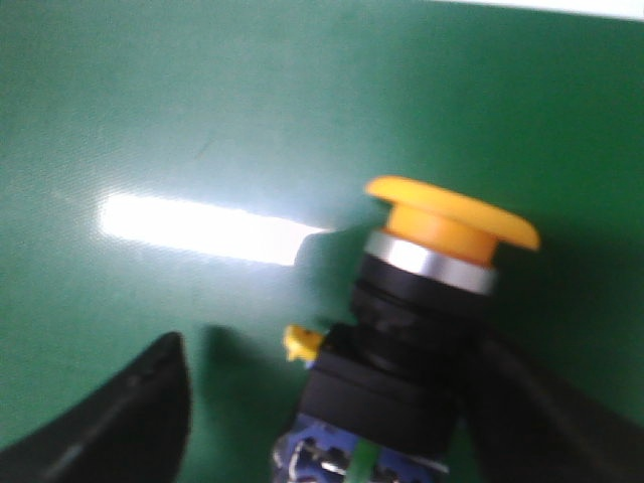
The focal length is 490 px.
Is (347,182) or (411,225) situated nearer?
(411,225)

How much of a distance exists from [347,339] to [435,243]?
2.8 cm

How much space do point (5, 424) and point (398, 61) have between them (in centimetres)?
14.6

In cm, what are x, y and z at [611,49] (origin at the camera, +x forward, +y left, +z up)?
(12.5, -7.2, 4.6)

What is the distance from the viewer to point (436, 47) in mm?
130

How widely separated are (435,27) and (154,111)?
0.259 feet

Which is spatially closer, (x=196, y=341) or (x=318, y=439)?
(x=318, y=439)

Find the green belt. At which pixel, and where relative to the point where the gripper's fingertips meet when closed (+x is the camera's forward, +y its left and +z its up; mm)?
(202, 120), offset (18, 34, 62)

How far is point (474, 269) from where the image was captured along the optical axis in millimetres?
99

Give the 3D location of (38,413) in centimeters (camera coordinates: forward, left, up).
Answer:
(13.6, 7.9, -5.0)

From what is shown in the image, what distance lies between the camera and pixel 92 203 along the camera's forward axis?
13.7 cm

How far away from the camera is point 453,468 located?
0.407ft

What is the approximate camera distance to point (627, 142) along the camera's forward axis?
12.3 centimetres

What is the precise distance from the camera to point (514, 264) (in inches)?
4.91

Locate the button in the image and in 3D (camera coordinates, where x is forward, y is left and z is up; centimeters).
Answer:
(423, 321), at (9.6, -1.9, -1.8)

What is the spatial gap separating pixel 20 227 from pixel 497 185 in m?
0.130

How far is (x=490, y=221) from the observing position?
3.97 inches

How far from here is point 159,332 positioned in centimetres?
13.4

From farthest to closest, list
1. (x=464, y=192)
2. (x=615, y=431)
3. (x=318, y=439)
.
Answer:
(x=464, y=192) > (x=318, y=439) > (x=615, y=431)
